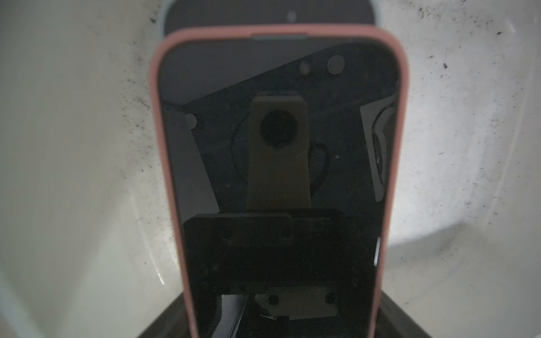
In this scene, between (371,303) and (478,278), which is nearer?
(371,303)

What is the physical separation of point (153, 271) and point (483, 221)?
31.6cm

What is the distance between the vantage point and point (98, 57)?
0.11 m

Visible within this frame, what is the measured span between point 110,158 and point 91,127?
20 mm

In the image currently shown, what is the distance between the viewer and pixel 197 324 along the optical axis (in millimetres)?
73

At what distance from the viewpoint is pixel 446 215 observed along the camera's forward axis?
0.19 metres

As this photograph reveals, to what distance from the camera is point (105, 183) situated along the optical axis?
0.433 ft

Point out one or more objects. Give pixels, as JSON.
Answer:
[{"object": "pink-cased phone", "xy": [278, 146]}, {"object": "light-blue-cased phone", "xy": [263, 12]}]

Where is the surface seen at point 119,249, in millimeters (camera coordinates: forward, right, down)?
(146, -121, 52)

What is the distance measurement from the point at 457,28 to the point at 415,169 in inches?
4.02

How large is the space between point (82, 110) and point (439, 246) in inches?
12.67

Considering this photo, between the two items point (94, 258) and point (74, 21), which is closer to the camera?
point (74, 21)

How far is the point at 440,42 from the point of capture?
0.465 ft

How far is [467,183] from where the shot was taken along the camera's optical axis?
7.17 inches

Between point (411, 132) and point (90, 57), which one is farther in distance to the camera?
point (411, 132)

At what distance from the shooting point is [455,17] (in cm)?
13.7

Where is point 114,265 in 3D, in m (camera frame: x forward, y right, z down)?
(0.149, -0.128, 0.065)

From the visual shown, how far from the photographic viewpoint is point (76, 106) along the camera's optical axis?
4.59 inches
